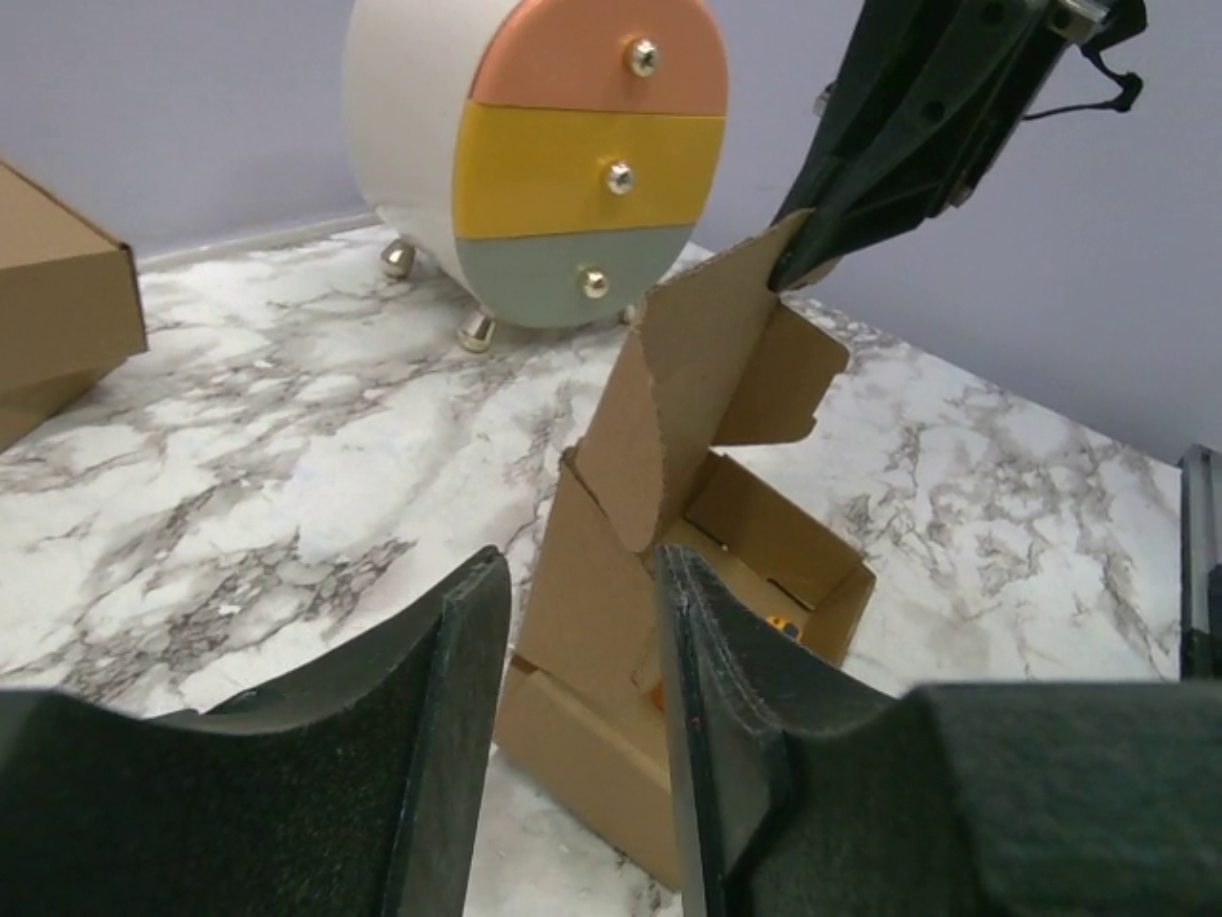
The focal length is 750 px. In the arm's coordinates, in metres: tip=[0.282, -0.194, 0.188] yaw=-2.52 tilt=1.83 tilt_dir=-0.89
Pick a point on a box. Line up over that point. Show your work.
Box: at (69, 295)
Spot straight below the gripper: below the picture
Error right in the picture ≈ -0.242 m
Error up in the picture ≈ 0.232 m
Picture right, in the arm's axes = (cos(yaw), sin(yaw)) = (cos(-2.52), sin(-2.52)) = (-0.813, -0.582)
Picture up, in the arm's axes = (-sin(yaw), cos(yaw)) = (0.582, -0.813)
Move = error right × picture right + error up × picture up = -0.242 × (-0.813, -0.582) + 0.232 × (0.582, -0.813) = (0.332, -0.048) m
Target = tip + move = (0.282, -0.194) + (0.332, -0.048) = (0.614, -0.242) m
Distance to move = √(0.332² + (-0.048)²) = 0.335 m
Lined up to begin with (within 0.02 m)? 0.335 ≥ 0.02, so no
